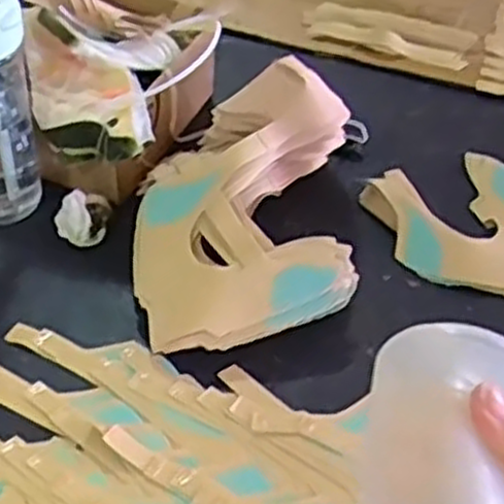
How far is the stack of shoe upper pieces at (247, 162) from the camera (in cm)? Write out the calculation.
Edges: (275, 62), (275, 335)
Physical size ~ 23.5 cm
Size in pixels = 335 - 62 = 273 px
Focal length ~ 810 px
Distance from the camera = focal length * physical size / size in pixels = 810 * 23.5 / 273 = 69.7 cm
